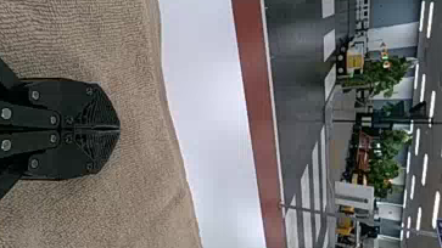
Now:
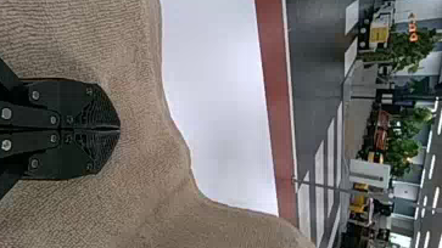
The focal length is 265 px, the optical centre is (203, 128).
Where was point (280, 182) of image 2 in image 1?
[266, 207]
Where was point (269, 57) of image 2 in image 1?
[253, 83]
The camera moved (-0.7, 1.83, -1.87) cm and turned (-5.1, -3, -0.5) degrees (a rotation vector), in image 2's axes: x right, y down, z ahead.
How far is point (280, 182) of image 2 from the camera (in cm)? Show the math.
In image 1: (266, 207)
Lens distortion: small
Corrected for the turn = (266, 207) rotated by (5.1, 3, 0.5) degrees = (279, 183)
Disparity in x = 279 - 280 = -1 px, too small to triangulate
Depth ≈ 316.8 cm
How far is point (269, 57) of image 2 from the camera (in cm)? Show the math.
In image 1: (253, 83)
Lens distortion: small
Corrected for the turn = (253, 83) rotated by (5.1, 3, 0.5) degrees = (269, 58)
Disparity in y = 58 - 57 = 1 px, too small to triangulate
Depth ≈ 254.6 cm
